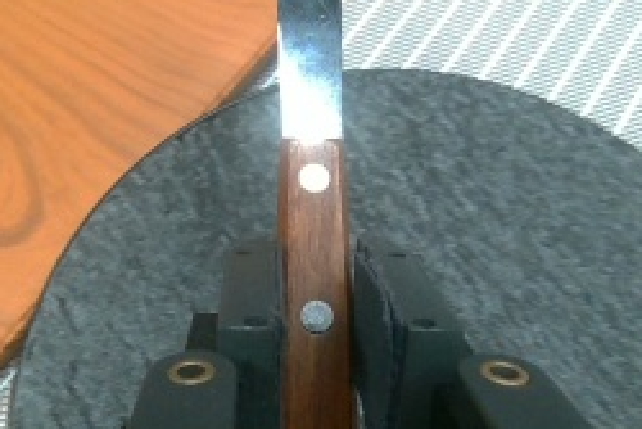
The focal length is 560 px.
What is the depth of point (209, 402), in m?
0.067
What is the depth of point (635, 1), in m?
0.218
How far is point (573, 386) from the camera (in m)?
0.157
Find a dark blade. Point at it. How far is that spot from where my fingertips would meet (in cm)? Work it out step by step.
Where the fingertips would meet: pixel (315, 304), depth ≈ 11.2 cm
Dark blade: pixel (304, 96), depth ≈ 10.0 cm
Ahead = object depth - fingertip depth = 10.0 - 11.2 = -1.2 cm
Right of the fingertips ≈ -0.3 cm
Down from the fingertips ≈ -3.8 cm
Distance = sqrt(ahead^2 + right^2 + down^2) = sqrt((-1.2)^2 + (-0.3)^2 + (-3.8)^2) = 4.0 cm
